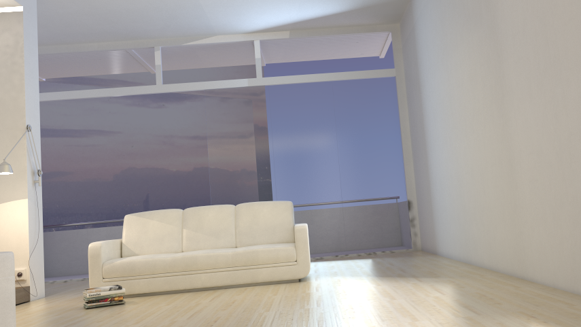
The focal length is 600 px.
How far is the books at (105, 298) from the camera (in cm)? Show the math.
Edges: (84, 300), (122, 297)
Real size ≈ 35.1 cm
Size in the image = √((122 - 84)² + (300 - 297)²) = 38 px
Distance from the camera = focal length × real size / size in the image = 600 × 35.1 / 38 = 554.2 cm
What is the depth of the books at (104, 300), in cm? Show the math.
Edges: (86, 301), (123, 298)
Real size ≈ 33.3 cm
Size in the image = √((123 - 86)² + (301 - 298)²) = 37 px
Distance from the camera = focal length × real size / size in the image = 600 × 33.3 / 37 = 540.0 cm
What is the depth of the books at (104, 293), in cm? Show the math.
Edges: (83, 295), (125, 292)
Real size ≈ 37.6 cm
Size in the image = √((125 - 83)² + (295 - 292)²) = 42 px
Distance from the camera = focal length × real size / size in the image = 600 × 37.6 / 42 = 537.1 cm
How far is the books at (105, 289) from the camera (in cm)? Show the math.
Edges: (83, 291), (122, 286)
Real size ≈ 35.2 cm
Size in the image = √((122 - 83)² + (291 - 286)²) = 39 px
Distance from the camera = focal length × real size / size in the image = 600 × 35.2 / 39 = 541.5 cm
